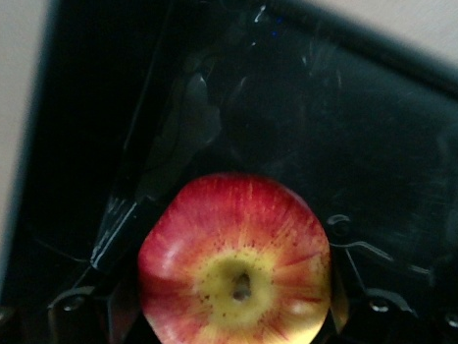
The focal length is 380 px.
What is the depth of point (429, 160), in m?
0.23
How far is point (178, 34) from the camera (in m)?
0.21
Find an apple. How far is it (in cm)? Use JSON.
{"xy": [234, 256], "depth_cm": 12.6}
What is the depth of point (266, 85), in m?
0.22
